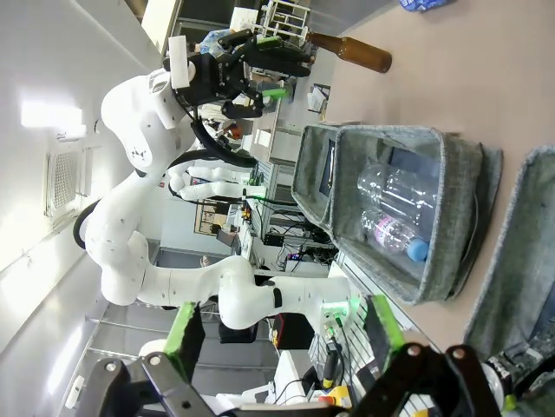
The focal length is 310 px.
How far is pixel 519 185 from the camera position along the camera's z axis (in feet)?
0.717

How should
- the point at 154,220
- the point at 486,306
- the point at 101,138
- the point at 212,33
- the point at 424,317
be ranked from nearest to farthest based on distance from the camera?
the point at 486,306 → the point at 424,317 → the point at 101,138 → the point at 212,33 → the point at 154,220

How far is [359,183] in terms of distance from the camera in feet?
1.964

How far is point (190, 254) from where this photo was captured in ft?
20.120

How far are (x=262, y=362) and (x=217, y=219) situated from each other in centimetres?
200.2

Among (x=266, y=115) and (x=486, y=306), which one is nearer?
(x=486, y=306)

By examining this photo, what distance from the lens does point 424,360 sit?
9.0cm

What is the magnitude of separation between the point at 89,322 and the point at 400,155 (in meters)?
4.087

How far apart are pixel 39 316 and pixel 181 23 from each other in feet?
17.084

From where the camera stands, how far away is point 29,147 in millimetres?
1851

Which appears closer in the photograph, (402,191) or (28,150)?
(402,191)

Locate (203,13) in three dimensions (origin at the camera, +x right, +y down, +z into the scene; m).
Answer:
(-1.345, -3.632, 4.754)

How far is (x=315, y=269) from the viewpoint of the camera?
2.623 metres

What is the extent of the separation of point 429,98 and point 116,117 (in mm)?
548

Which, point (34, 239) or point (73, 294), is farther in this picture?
point (73, 294)

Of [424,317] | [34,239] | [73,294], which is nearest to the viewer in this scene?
[424,317]

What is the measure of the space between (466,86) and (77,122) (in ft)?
10.694

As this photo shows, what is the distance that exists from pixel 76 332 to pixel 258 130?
10.070 feet

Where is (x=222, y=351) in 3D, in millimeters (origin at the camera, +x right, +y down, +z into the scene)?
(-720, 1807, 3781)

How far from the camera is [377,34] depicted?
2.166 feet

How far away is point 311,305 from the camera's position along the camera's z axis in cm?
90.1

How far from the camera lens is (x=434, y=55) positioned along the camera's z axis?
45.4 cm

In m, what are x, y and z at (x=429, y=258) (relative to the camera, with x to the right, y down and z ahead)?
(0.174, 0.051, 0.324)
